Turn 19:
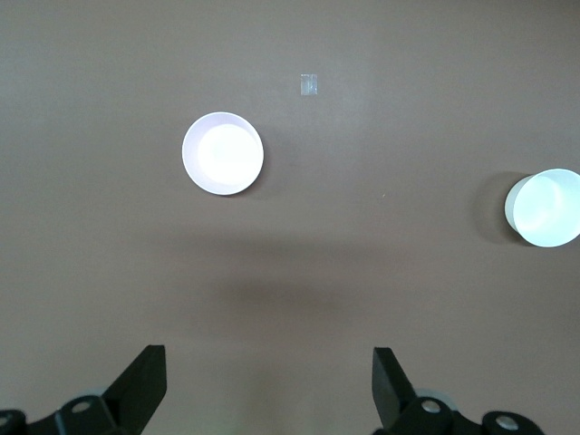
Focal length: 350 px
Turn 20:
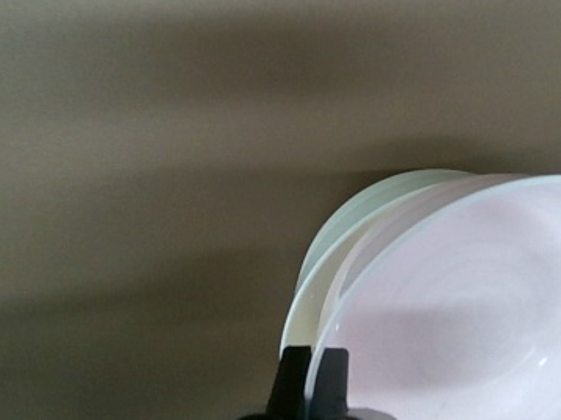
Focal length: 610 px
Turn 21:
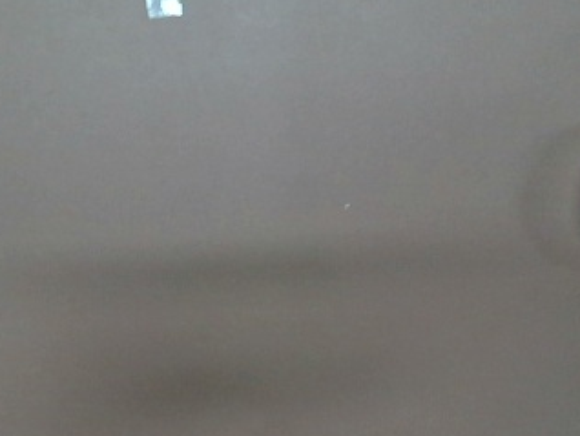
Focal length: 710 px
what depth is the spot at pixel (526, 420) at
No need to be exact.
The camera is 61 cm from the spot at pixel (526, 420).

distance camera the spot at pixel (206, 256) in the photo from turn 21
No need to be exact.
Around 57 cm.

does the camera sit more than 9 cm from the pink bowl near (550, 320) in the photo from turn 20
Yep

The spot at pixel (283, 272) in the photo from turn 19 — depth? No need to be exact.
The depth is 59 cm.

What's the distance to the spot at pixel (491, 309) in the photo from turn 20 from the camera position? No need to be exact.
Somewhere near 21 cm.

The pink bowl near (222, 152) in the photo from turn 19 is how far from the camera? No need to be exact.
I'd estimate 55 cm.

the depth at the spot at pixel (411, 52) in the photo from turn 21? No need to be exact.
It's 56 cm away.

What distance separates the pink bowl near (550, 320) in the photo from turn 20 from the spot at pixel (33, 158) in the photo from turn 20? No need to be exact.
That's roughly 18 cm.

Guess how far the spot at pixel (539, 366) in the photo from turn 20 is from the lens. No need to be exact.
Its depth is about 20 cm.

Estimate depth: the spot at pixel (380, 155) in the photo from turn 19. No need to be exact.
It's 55 cm away.

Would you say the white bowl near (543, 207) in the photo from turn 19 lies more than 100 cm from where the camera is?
Nope

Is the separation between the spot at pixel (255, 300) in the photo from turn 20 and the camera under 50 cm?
Yep

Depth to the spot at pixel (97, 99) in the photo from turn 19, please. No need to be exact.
Around 54 cm.

